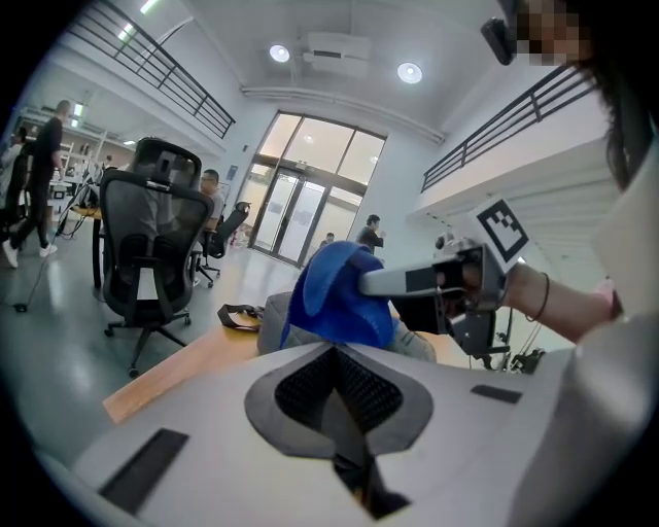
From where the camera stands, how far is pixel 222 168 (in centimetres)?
367.6

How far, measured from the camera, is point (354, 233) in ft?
12.47

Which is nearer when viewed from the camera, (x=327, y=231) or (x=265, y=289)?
(x=265, y=289)

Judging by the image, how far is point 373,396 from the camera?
64 millimetres

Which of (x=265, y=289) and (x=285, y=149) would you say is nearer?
(x=265, y=289)

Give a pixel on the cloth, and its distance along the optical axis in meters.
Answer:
(339, 292), 0.149 meters

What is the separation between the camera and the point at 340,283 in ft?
0.50

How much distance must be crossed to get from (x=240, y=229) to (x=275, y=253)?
4.385 feet

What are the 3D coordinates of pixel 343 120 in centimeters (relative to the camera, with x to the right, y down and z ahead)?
(34.6, -424.0, 359.5)

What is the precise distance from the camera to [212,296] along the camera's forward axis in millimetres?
1459

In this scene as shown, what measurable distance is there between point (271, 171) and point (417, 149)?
13.716ft

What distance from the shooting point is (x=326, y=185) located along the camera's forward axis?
3.93 m

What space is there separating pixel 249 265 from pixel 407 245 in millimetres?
3697

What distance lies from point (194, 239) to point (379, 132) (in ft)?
17.04

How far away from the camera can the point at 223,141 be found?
339.6cm

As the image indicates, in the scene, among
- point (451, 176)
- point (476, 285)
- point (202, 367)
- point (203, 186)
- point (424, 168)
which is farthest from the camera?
point (424, 168)

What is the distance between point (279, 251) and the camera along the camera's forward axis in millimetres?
4187

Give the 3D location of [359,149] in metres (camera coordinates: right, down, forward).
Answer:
(0.793, -3.241, 3.748)
